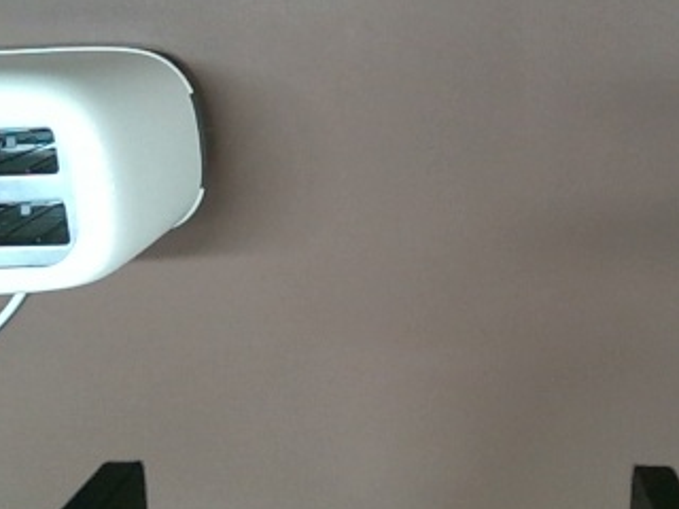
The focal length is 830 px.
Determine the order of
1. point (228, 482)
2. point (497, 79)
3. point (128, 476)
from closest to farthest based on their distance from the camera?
point (128, 476)
point (497, 79)
point (228, 482)

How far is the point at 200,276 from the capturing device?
65.7 centimetres

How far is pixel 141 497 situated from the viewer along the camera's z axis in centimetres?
17.0

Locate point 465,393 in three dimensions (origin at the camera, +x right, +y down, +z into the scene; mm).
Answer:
(102, 110, 656)

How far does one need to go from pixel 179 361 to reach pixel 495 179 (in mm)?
292

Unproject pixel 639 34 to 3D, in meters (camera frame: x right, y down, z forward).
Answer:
(0.211, -0.154, 0.550)

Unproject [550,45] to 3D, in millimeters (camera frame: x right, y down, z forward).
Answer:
(149, -148, 562)

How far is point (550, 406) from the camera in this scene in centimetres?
64.9

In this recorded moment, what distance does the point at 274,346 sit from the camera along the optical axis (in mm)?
667

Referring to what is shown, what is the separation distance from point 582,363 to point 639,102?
0.682 feet

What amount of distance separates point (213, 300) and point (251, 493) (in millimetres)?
173

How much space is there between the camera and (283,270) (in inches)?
25.40

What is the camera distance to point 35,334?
69.3 cm

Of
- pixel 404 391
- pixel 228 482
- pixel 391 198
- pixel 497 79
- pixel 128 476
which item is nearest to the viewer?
pixel 128 476

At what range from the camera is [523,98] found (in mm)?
577

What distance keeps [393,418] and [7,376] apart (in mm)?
316

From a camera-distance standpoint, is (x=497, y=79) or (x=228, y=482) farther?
(x=228, y=482)

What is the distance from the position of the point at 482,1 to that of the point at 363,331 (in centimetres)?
26.7

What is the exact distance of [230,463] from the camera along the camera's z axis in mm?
706

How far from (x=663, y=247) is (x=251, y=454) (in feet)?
1.218

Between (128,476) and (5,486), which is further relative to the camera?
(5,486)

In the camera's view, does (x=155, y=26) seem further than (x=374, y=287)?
No

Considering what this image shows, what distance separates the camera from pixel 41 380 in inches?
27.82
